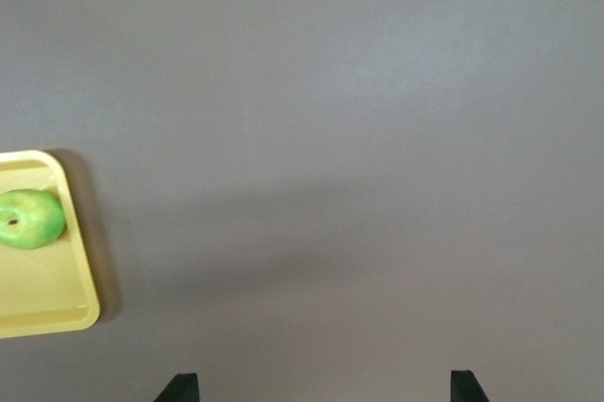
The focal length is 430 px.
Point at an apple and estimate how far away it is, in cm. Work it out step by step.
Pixel: (32, 216)
Endpoints: (32, 189), (32, 248)
Size in pixels = 248 − 189 = 59 px
Physical size ≈ 7.9 cm
Depth = focal length × physical size ÷ size in pixels = 430 × 7.9 ÷ 59 = 57.6 cm
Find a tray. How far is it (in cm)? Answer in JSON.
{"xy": [46, 283], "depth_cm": 63.6}
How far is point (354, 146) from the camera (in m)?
0.593
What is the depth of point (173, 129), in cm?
58.6
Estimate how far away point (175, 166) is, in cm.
59.9
